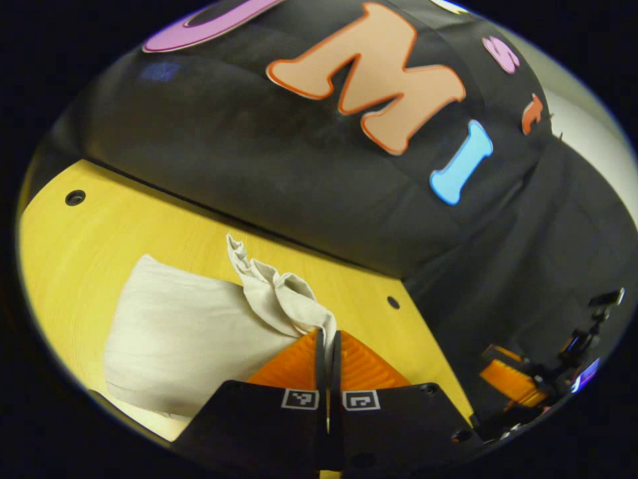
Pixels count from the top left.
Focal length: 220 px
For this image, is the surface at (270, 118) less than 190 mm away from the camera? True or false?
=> false
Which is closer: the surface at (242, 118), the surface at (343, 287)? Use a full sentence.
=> Between the surface at (242, 118) and the surface at (343, 287), the lens is nearest to the surface at (242, 118).
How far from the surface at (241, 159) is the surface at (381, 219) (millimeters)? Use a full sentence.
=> The distance of the surface at (381, 219) from the surface at (241, 159) is about 271 mm.
